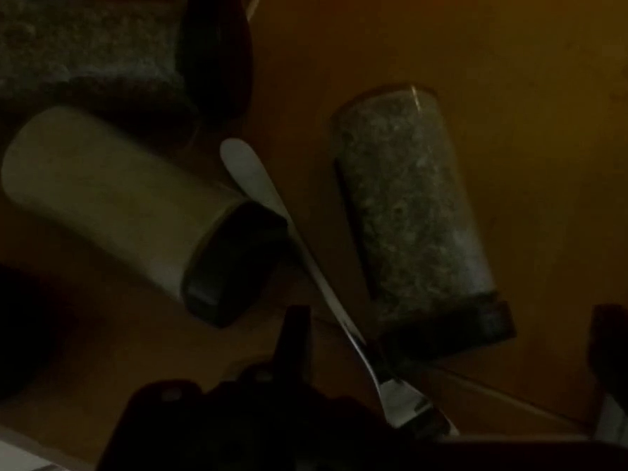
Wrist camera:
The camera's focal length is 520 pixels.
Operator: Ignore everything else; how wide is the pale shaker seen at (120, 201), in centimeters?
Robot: around 3.7cm
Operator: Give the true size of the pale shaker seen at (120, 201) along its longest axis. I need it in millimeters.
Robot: around 93mm
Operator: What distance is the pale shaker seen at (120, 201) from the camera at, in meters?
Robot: around 0.167m
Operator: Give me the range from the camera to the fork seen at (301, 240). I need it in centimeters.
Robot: around 19.8cm
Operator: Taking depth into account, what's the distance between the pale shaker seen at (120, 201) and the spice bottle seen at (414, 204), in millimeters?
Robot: around 94mm
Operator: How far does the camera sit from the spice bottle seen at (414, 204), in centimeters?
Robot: around 16.5cm
